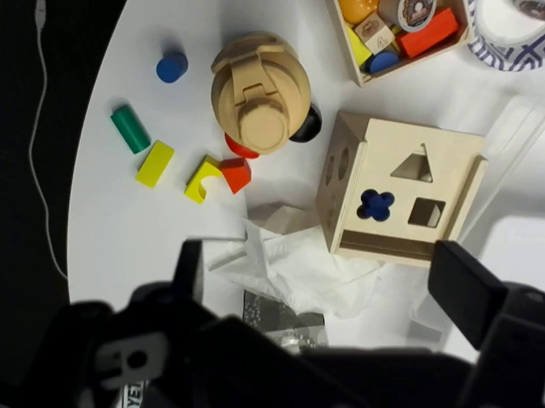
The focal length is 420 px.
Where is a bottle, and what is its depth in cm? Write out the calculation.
Pixel: (261, 95)
Edge pixels: (215, 116), (304, 68)
Apparent size = sqrt((304 - 215)^2 + (116 - 68)^2) = 101 px
Real size: about 8.7 cm
Distance = focal length * real size / apparent size = 420 * 8.7 / 101 = 36.2 cm
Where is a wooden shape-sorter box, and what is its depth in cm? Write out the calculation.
Pixel: (400, 189)
Edge pixels: (386, 261), (412, 123)
Apparent size = sqrt((412 - 386)^2 + (261 - 123)^2) = 140 px
Real size: about 16.1 cm
Distance = focal length * real size / apparent size = 420 * 16.1 / 140 = 48.3 cm
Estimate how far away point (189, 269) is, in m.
0.132
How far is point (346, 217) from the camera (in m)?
0.490
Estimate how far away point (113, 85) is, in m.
0.576
